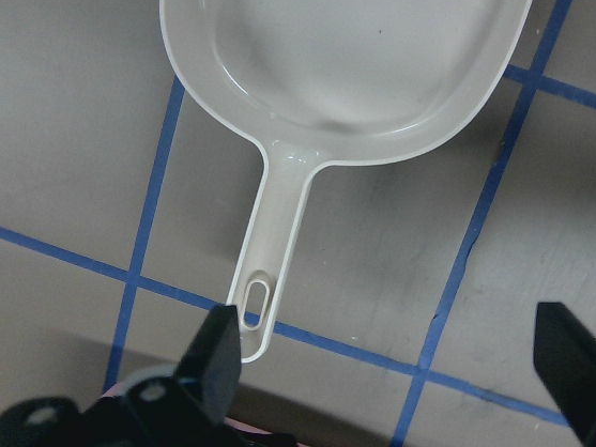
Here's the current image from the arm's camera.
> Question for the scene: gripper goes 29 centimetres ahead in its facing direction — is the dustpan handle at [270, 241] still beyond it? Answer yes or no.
No
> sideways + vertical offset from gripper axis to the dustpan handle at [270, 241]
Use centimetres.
Left: 6.5 centimetres, then down: 2.4 centimetres
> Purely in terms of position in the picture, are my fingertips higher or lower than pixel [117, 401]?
Higher
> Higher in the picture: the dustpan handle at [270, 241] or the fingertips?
The dustpan handle at [270, 241]
